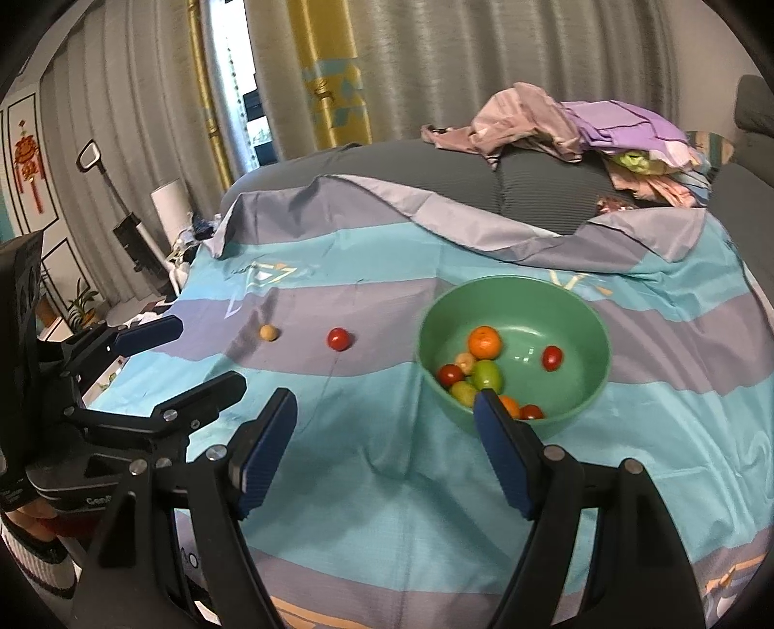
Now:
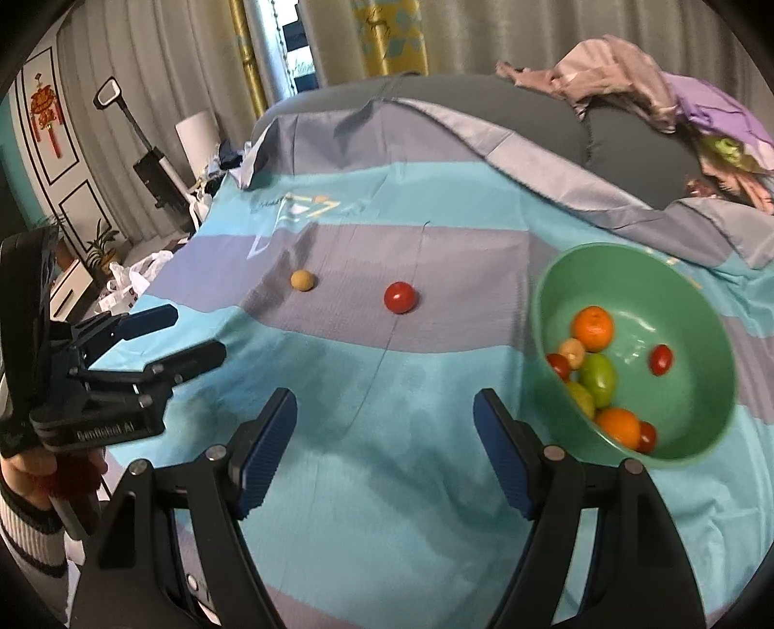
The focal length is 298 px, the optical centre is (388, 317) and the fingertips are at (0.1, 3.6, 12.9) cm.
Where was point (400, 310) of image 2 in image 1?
[339, 348]
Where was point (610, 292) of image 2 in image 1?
[500, 313]
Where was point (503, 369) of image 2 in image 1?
[407, 379]
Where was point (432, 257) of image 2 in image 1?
[363, 306]
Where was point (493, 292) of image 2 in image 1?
[405, 327]
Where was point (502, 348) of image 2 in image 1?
[407, 365]
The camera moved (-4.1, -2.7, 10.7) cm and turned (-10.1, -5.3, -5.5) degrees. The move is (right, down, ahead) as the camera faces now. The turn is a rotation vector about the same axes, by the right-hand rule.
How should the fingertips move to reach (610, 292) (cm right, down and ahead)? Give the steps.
Same point in image 1: (500, 313)
Lens distortion: too large to triangulate
Depth by eye ≈ 23.1 cm
Right of the camera ≈ 21.7 cm
Down from the camera ≈ -2.5 cm
From the fingertips = (right, down, depth) - fingertips = (21.7, -2.5, 23.1) - (0.1, 3.6, 12.9) = (21.6, -6.1, 10.2) cm
If I closed now, would that point be between the fingertips? no
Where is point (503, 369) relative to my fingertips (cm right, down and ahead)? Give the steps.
Same point in image 1: (407, 379)
Lens distortion: too large to triangulate
Depth by eye ≈ 20.9 cm
Right of the camera ≈ 8.6 cm
Down from the camera ≈ 3.9 cm
From the fingertips = (right, down, depth) - fingertips = (8.6, 3.9, 20.9) - (0.1, 3.6, 12.9) = (8.5, 0.3, 8.0) cm
If I closed now, would that point be between the fingertips? no
